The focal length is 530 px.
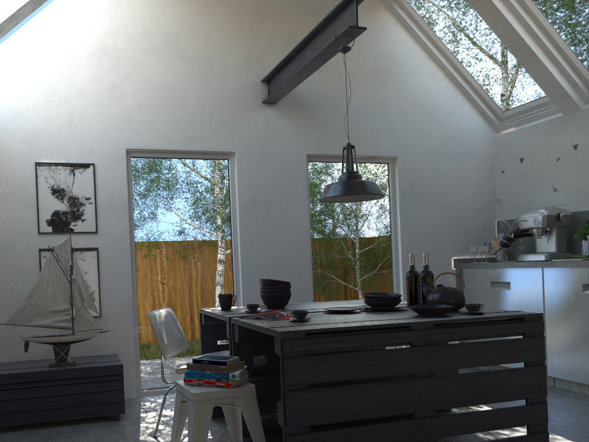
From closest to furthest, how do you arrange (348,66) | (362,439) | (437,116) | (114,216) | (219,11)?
1. (362,439)
2. (114,216)
3. (219,11)
4. (348,66)
5. (437,116)

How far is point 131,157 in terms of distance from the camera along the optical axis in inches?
179

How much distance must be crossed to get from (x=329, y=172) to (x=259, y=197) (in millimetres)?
798

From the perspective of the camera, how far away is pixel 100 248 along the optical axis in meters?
4.27

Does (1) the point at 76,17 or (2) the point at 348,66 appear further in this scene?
(2) the point at 348,66

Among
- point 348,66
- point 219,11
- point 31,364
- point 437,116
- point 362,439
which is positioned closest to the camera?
point 362,439

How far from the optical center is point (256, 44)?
5.02 meters

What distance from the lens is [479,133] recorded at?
5940 mm

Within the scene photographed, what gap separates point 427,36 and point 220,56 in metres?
2.16

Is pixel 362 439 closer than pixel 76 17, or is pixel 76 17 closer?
pixel 362 439

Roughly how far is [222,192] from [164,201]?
0.55m

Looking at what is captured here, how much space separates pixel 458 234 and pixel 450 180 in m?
0.56

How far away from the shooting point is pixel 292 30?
5.18 metres

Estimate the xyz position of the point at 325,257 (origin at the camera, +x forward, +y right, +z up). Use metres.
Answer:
(5.18, 0.29, -0.36)

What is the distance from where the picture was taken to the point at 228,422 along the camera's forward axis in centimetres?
284

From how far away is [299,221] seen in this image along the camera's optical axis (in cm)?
502

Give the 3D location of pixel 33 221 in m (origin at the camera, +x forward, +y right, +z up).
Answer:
(4.08, -2.10, 0.00)

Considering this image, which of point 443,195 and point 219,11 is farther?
point 443,195

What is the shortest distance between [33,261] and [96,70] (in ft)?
5.54

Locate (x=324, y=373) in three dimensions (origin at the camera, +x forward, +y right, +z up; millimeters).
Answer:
(2441, 130, -702)

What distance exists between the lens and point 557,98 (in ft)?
16.9

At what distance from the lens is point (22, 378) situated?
3379mm

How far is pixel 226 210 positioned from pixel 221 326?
1.31 m
